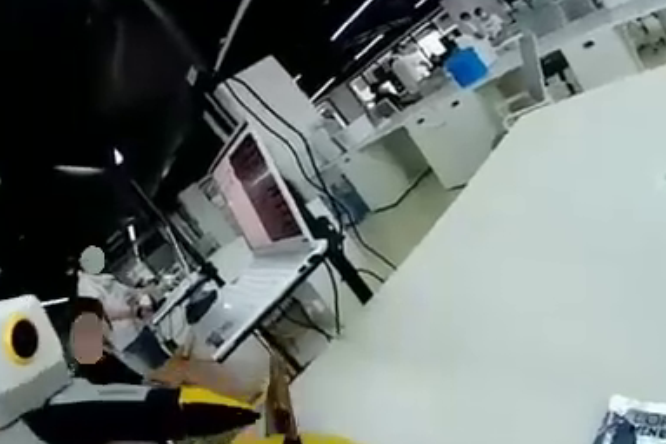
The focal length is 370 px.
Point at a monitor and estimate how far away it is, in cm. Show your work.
Location: (253, 190)
Edges: (227, 147), (281, 242)
Size in pixels = √((281 − 227)² + (242 − 147)²) = 109 px
Actual size ≈ 22.0 cm
Depth = focal length × actual size ÷ size in pixels = 370 × 22.0 ÷ 109 = 74.7 cm
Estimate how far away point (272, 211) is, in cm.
67.6
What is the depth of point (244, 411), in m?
0.20
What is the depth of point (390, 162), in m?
3.69
